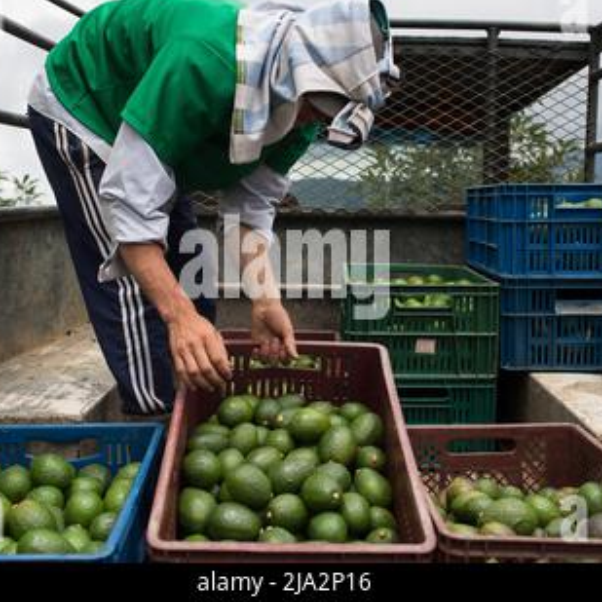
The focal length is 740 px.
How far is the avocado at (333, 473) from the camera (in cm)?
179.0
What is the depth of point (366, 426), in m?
1.979
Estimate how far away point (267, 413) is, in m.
2.152
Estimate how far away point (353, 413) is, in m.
2.117
